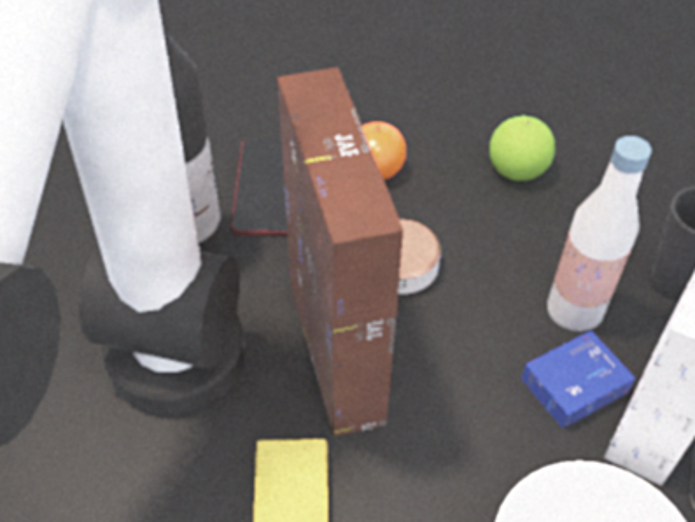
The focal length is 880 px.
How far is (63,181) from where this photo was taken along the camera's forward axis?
42.53 inches

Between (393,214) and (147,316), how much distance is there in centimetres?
26.4

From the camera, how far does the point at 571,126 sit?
115.1 centimetres

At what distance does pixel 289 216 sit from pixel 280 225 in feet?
0.54

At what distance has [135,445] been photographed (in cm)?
84.7

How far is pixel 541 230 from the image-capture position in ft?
3.40

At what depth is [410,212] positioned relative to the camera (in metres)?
1.05

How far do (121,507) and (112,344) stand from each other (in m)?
0.15

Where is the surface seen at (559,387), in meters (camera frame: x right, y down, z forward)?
(0.208, 0.125, 0.863)

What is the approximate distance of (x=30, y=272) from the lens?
0.51m

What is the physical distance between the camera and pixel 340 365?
0.76 m

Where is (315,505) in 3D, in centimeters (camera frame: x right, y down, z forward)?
(-2.8, 22.0, 78.2)

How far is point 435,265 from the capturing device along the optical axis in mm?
959

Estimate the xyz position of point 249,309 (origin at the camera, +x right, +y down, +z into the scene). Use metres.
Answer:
(-0.107, 0.052, 0.956)

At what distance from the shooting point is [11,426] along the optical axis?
1.695ft
